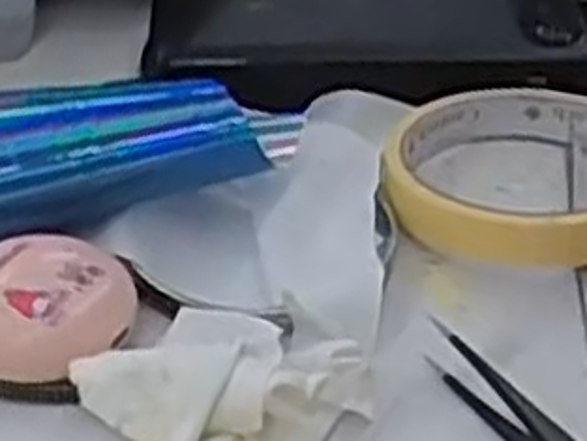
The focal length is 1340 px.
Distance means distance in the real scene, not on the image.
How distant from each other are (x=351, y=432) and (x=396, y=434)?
0.011 metres

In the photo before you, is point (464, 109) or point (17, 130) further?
point (464, 109)

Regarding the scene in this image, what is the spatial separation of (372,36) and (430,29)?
0.020m

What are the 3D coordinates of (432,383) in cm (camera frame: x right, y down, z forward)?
(3.7, 4.3, 35.2)

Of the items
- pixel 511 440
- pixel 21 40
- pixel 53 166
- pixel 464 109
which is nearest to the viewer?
pixel 511 440

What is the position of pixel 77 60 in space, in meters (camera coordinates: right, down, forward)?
(-0.079, -0.059, 0.498)

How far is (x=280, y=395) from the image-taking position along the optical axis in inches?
12.66

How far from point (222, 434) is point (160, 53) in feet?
0.550

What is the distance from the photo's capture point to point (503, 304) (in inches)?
14.90

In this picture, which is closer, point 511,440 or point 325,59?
point 511,440

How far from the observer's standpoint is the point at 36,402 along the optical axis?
34.3cm

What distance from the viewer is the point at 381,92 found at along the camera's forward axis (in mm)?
457

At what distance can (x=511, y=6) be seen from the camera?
0.479 metres

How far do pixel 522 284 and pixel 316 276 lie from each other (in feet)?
0.201

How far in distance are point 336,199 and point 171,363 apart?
0.096 metres

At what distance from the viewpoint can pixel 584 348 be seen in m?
0.362

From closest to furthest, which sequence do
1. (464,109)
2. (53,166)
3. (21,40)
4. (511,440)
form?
(511,440)
(53,166)
(464,109)
(21,40)

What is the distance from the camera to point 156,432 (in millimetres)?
324

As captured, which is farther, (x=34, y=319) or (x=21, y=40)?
(x=21, y=40)

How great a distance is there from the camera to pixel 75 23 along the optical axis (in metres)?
0.504

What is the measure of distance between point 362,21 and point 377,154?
70 mm

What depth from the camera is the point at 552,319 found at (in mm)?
373

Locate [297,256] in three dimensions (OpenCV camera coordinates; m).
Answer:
(0.001, 0.010, 0.382)
